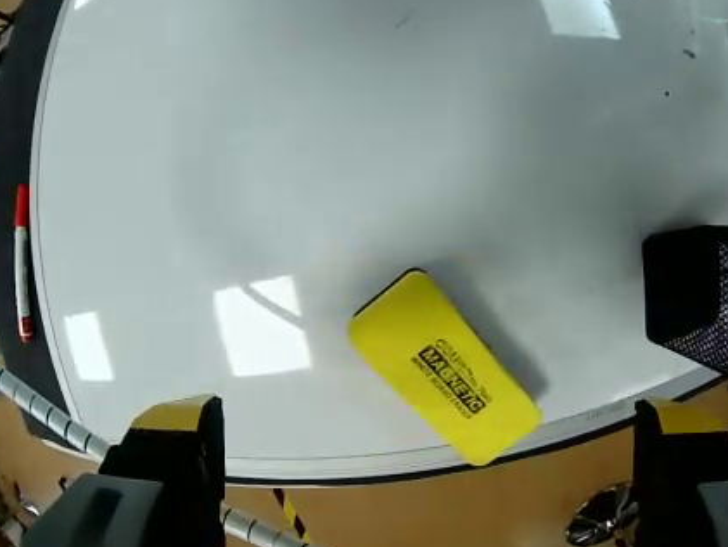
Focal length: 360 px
Input: What's the depth of the surface at (377,310) in this frame?
Output: 17.4 centimetres
Input: Checking: how far is the eraser at pixel (445,367) from the surface at (407,177)?
Output: 10.0 centimetres
Input: For my depth test, please say which of the surface at (583,452) and the surface at (676,161) is the farther object.
Output: the surface at (583,452)
Input: From this vantage point, how far off is the eraser at pixel (445,367)?
Output: 17.0 centimetres
Input: Tell me the distance from the viewpoint to the surface at (441,73).
Output: 17.9 centimetres
